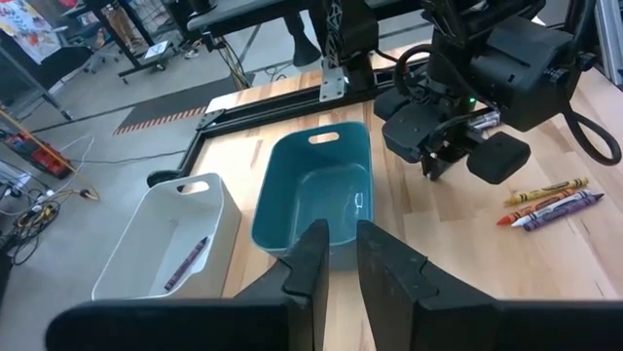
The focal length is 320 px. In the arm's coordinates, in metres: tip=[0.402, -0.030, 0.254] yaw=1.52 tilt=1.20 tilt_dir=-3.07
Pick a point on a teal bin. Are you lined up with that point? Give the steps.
Teal bin: at (316, 186)
Spot straight below the gripper: below the picture
Gap right in the picture ≈ -0.082 m
Gap up in the picture ≈ 0.289 m
Picture right, in the arm's axes = (cos(yaw), sin(yaw)) = (cos(1.52), sin(1.52)) = (0.051, 0.999)
Picture up, in the arm's axes = (-sin(yaw), cos(yaw)) = (-0.999, 0.051)
Move = gap right · picture right + gap up · picture up = -0.082 · (0.051, 0.999) + 0.289 · (-0.999, 0.051) = (-0.293, -0.067) m
Goal = tip + move = (0.402, -0.030) + (-0.293, -0.067) = (0.109, -0.097) m
Length of the move = √((-0.293)² + (-0.067)²) = 0.301 m
Lined up (within 0.02 m)? 0.301 ≥ 0.02, so no
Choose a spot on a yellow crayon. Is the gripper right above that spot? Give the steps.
Yellow crayon: at (520, 198)
Spot straight below the gripper: below the picture
Gap right in the picture ≈ 0.169 m
Gap up in the picture ≈ 0.193 m
Picture right, in the arm's axes = (cos(yaw), sin(yaw)) = (cos(1.52), sin(1.52)) = (0.051, 0.999)
Picture up, in the arm's axes = (-sin(yaw), cos(yaw)) = (-0.999, 0.051)
Move = gap right · picture right + gap up · picture up = 0.169 · (0.051, 0.999) + 0.193 · (-0.999, 0.051) = (-0.184, 0.179) m
Goal = tip + move = (0.402, -0.030) + (-0.184, 0.179) = (0.218, 0.149) m
Length of the move = √((-0.184)² + 0.179²) = 0.257 m
Lined up (within 0.02 m)? 0.257 ≥ 0.02, so no
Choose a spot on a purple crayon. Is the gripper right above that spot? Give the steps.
Purple crayon: at (578, 205)
Spot straight below the gripper: below the picture
Gap right in the picture ≈ 0.219 m
Gap up in the picture ≈ 0.167 m
Picture right, in the arm's axes = (cos(yaw), sin(yaw)) = (cos(1.52), sin(1.52)) = (0.051, 0.999)
Picture up, in the arm's axes = (-sin(yaw), cos(yaw)) = (-0.999, 0.051)
Move = gap right · picture right + gap up · picture up = 0.219 · (0.051, 0.999) + 0.167 · (-0.999, 0.051) = (-0.156, 0.227) m
Goal = tip + move = (0.402, -0.030) + (-0.156, 0.227) = (0.246, 0.197) m
Length of the move = √((-0.156)² + 0.227²) = 0.275 m
Lined up (within 0.02 m)? 0.275 ≥ 0.02, so no
